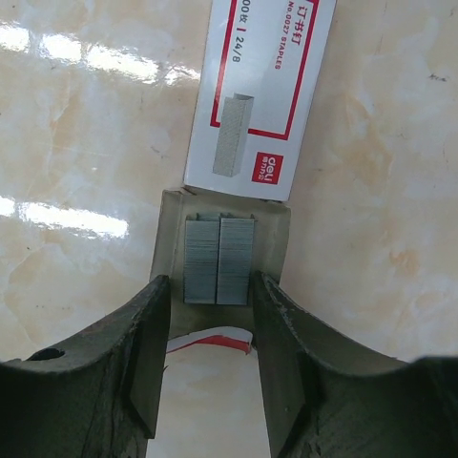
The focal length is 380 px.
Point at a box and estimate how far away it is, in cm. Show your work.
Pixel: (264, 45)
Endpoints: (200, 84), (310, 101)
Span in the image = √((310 − 200)² + (101 − 84)²) = 111 px
Actual span ≈ 3.5 cm
Depth = focal length × actual span ÷ span in the image = 380 × 3.5 ÷ 111 = 12.0 cm
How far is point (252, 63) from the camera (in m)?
0.113
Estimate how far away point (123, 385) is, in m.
0.071
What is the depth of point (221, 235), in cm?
14.1
